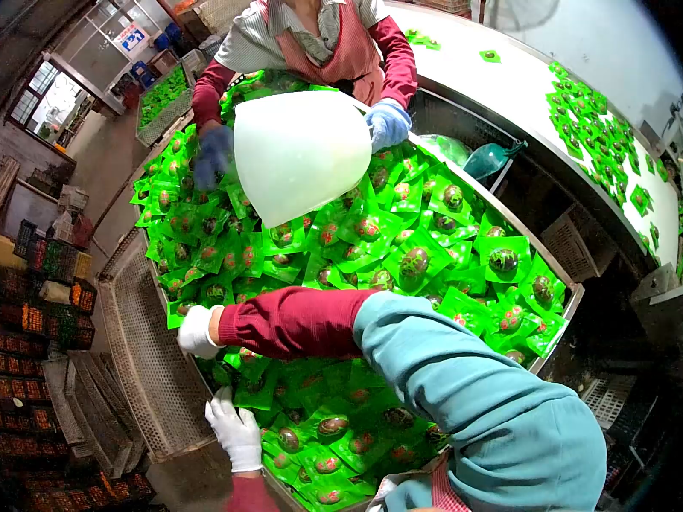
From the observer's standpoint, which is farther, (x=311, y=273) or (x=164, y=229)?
(x=164, y=229)

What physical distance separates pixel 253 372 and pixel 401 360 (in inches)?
11.34

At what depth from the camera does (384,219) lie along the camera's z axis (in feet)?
1.46

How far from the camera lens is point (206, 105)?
1.547ft

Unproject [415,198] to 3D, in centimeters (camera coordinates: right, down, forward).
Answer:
(13.0, -9.9, 44.0)

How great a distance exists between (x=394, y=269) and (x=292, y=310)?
0.20 meters

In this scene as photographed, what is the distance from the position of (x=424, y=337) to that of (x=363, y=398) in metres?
0.19

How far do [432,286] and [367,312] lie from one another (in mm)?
173

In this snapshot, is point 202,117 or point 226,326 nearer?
point 226,326

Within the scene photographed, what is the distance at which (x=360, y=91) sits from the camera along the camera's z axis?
0.69 meters

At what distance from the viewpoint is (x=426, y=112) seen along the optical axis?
0.89 m

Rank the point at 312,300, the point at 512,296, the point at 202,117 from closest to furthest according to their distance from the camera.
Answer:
the point at 312,300 → the point at 512,296 → the point at 202,117

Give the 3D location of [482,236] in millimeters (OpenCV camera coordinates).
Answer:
(236, -30, 392)

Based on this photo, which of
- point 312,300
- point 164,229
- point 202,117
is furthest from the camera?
point 164,229

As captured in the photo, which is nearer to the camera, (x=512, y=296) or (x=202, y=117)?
(x=512, y=296)

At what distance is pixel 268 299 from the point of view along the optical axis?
30.8 centimetres

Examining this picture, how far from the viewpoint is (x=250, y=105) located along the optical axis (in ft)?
0.89

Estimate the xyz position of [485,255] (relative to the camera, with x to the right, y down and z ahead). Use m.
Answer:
(0.241, 0.000, 0.390)

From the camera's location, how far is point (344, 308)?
29.1 centimetres

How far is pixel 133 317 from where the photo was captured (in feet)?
3.46

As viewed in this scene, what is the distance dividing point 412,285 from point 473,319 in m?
0.12

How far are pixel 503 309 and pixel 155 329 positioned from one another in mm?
1355

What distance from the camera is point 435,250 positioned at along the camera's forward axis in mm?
391
